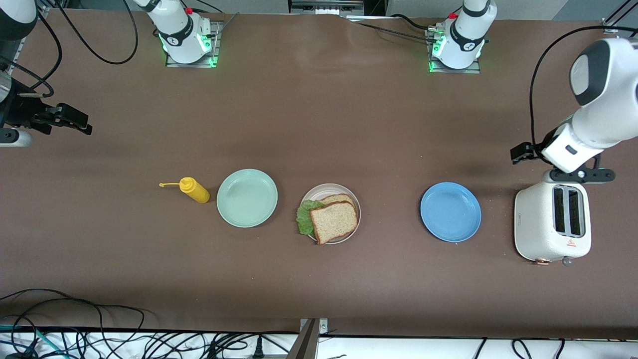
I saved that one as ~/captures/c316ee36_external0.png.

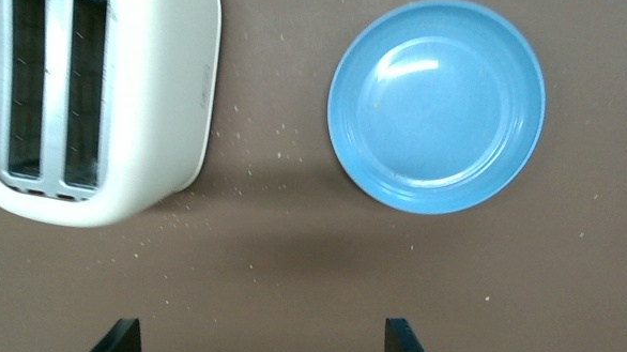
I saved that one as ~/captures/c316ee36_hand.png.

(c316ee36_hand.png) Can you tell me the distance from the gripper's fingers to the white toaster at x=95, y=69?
0.23 m from the fingertips.
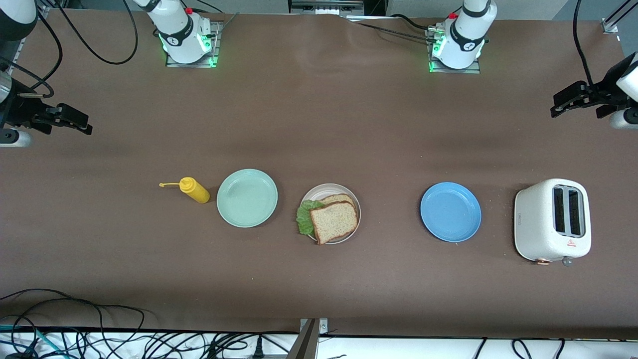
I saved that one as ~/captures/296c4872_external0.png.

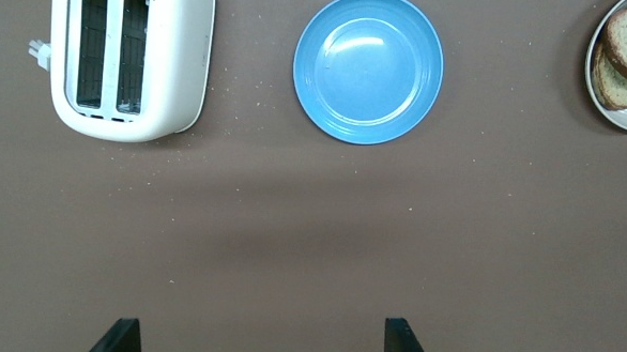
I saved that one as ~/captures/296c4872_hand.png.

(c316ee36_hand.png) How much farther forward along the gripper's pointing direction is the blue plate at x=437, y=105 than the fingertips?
0.25 m or so.
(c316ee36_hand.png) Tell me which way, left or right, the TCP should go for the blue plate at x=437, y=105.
Right, as far as I can tell.
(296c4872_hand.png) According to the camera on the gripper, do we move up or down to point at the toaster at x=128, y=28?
Should be up.
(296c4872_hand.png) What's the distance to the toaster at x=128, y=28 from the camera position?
Estimated at 0.43 m.
